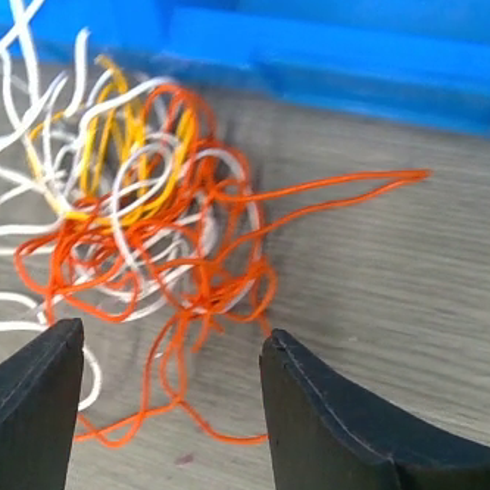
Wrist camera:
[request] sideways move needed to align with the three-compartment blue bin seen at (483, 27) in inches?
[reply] 4.1 inches to the right.
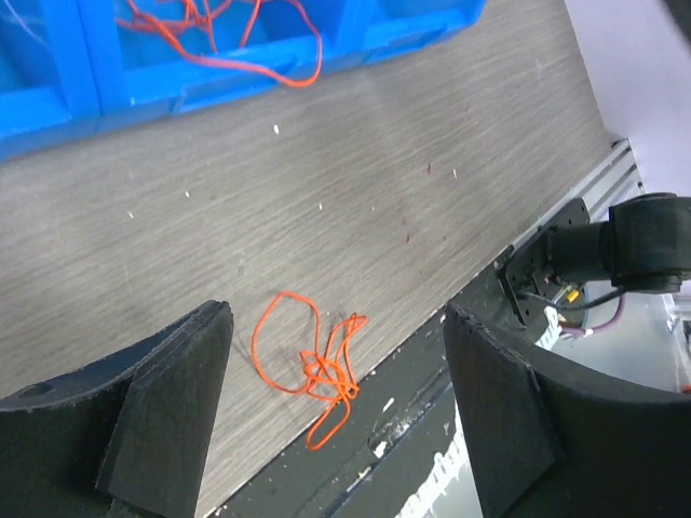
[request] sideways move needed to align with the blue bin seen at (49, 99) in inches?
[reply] 4.6 inches to the left.
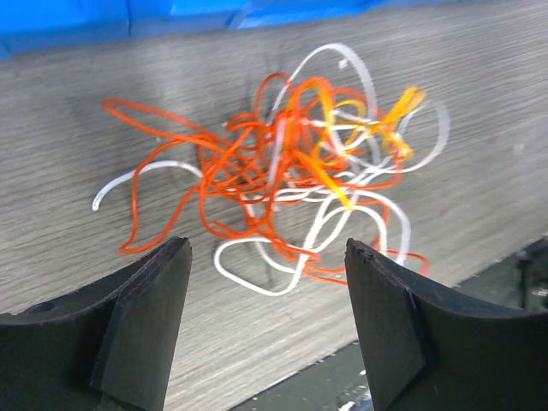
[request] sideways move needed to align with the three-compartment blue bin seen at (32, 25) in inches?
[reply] 2.5 inches to the left.
